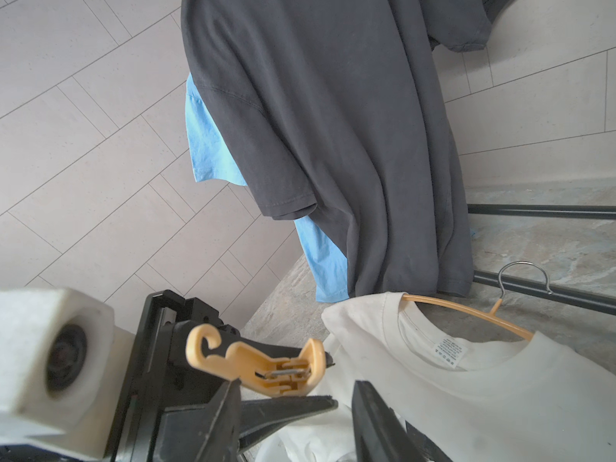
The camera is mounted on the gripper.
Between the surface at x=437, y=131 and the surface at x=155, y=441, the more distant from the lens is the surface at x=437, y=131.
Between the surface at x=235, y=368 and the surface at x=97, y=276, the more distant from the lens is the surface at x=97, y=276.
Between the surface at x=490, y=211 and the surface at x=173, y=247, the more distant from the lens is the surface at x=173, y=247.
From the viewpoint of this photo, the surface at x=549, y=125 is forty-nine centimetres away.
